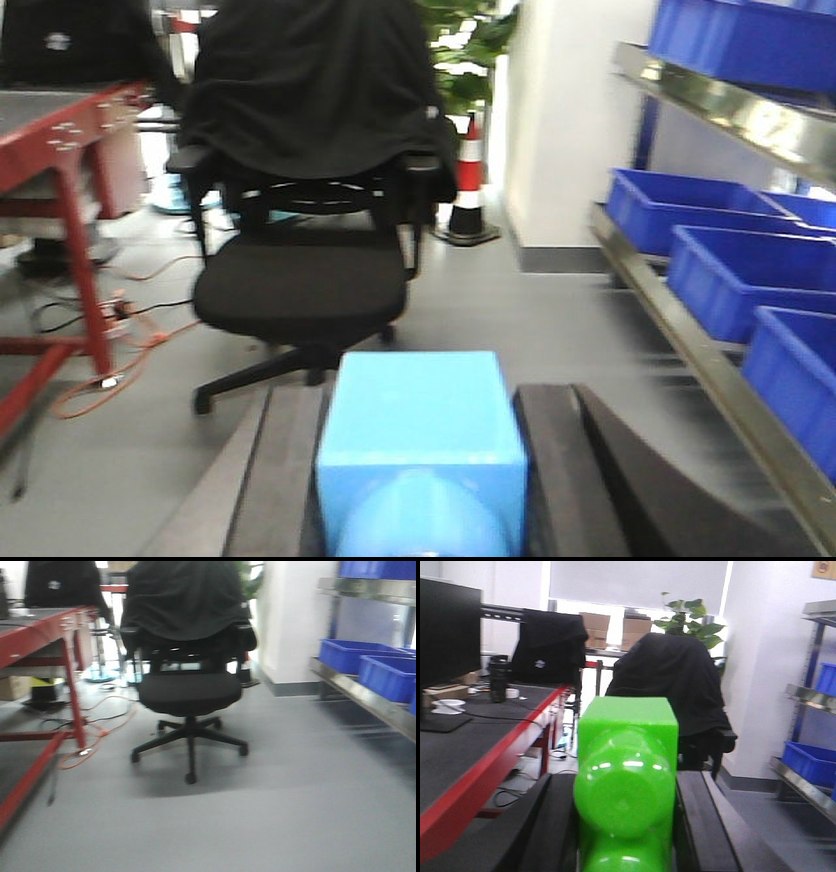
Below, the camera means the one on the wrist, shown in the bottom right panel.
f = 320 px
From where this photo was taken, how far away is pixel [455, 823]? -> about 25.5 inches
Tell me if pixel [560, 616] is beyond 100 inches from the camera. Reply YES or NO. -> NO
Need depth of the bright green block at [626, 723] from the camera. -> about 3.9 inches
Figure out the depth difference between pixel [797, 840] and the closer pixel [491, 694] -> about 19.4 inches
